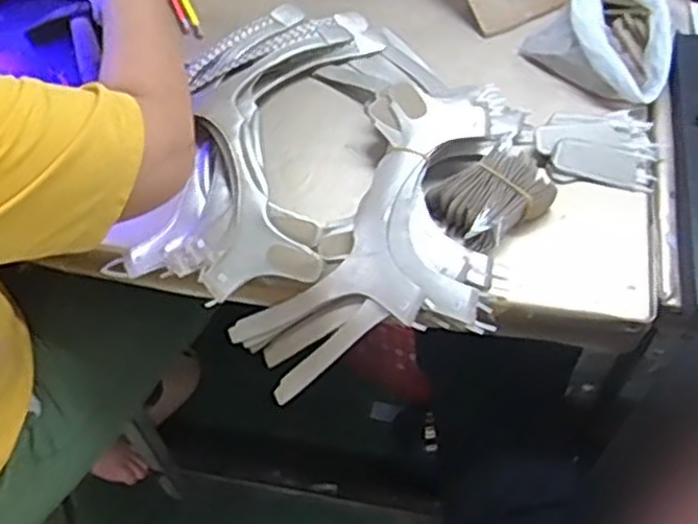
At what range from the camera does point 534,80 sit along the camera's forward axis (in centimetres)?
72.2

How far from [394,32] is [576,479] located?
45.2cm

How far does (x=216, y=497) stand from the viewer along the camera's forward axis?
4.014 feet

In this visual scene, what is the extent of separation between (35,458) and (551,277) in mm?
474

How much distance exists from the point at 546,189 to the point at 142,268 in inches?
13.37

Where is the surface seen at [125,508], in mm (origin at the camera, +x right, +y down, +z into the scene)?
(-354, 392, 1231)

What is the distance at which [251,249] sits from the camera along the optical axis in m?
0.627

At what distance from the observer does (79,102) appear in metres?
0.525

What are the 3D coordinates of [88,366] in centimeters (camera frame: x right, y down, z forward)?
(-40.3, 16.2, 119.8)

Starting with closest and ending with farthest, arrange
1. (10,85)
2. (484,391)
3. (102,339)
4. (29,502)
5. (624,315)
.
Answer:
(10,85)
(624,315)
(29,502)
(484,391)
(102,339)

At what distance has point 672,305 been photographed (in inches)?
24.29

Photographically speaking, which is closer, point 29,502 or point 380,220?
point 380,220

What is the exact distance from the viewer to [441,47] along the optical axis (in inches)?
30.62

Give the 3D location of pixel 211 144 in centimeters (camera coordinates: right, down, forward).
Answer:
(-12.3, -10.4, 69.2)

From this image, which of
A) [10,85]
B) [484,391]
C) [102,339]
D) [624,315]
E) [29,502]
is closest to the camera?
[10,85]

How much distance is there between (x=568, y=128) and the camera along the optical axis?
68.9cm

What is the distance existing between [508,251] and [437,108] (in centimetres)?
14.0

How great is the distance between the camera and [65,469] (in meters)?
0.736

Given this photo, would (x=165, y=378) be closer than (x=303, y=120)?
No

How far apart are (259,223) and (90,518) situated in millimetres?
815

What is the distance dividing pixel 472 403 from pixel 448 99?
38.4 centimetres

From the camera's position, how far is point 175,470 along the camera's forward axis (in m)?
1.215

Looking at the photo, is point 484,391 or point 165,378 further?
point 165,378
